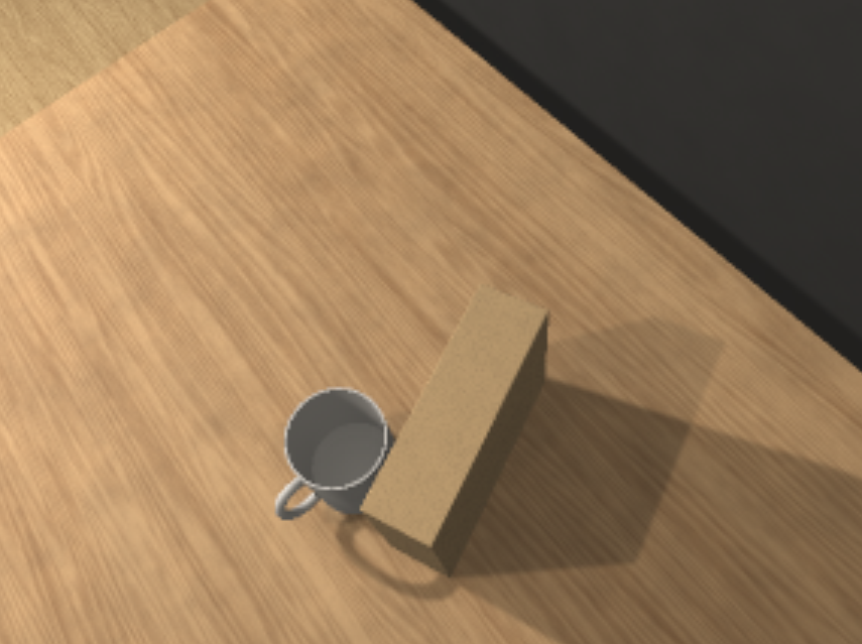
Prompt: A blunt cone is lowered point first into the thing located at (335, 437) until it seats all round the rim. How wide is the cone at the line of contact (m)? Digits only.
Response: 0.088

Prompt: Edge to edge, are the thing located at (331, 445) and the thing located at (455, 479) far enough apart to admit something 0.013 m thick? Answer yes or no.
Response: yes

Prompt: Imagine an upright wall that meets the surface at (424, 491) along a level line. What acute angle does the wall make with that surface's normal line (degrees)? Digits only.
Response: 0

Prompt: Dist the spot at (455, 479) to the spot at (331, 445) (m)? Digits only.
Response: 0.219

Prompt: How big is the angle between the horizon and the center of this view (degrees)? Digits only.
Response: 64

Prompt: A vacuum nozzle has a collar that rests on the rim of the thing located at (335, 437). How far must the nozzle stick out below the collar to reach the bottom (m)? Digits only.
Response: 0.094

